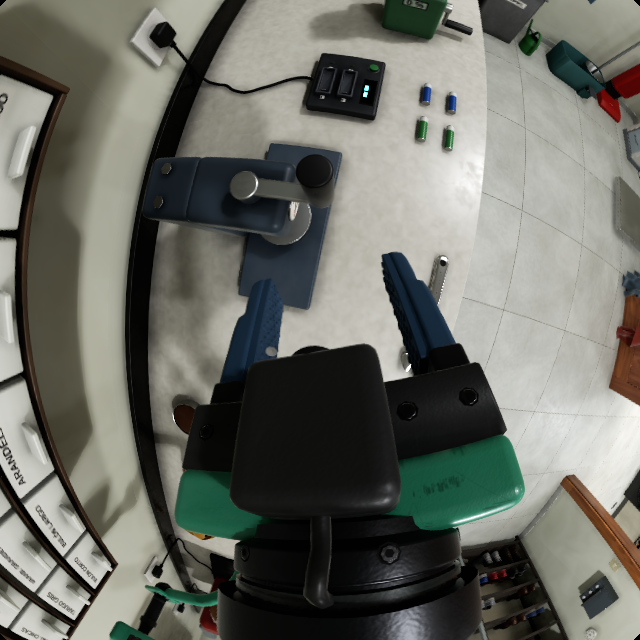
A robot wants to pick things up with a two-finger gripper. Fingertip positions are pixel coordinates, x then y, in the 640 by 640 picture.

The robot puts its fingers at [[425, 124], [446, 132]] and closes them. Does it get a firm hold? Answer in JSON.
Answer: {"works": false, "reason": "finger_hits_object"}

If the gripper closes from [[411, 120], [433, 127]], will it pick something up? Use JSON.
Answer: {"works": true}

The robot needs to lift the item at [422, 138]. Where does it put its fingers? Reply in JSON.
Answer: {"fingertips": [[411, 127], [432, 133]]}

